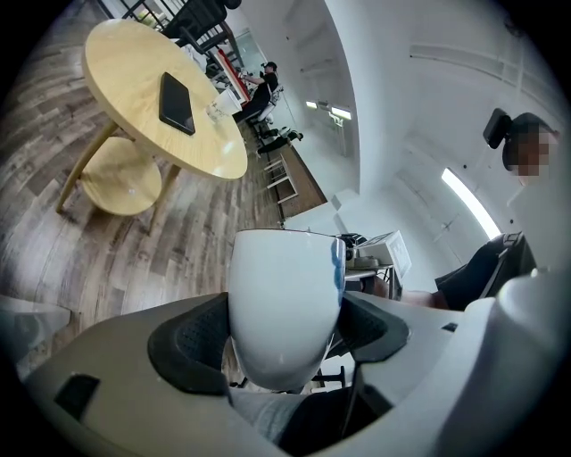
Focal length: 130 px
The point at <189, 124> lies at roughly 0.178 metres from the camera.
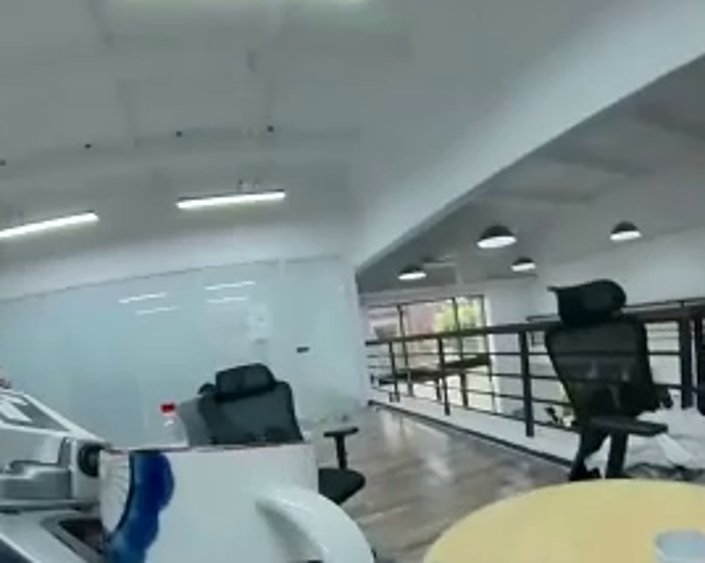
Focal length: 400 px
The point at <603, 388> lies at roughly 1.275 metres from the camera.
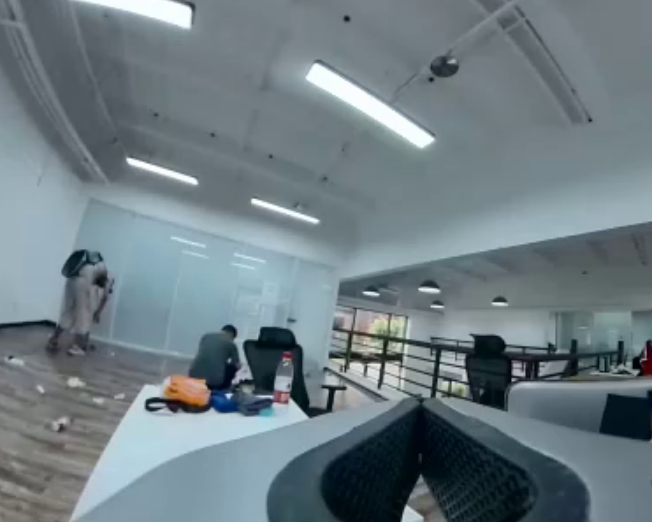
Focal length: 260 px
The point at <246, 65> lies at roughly 3.111 metres from the camera.
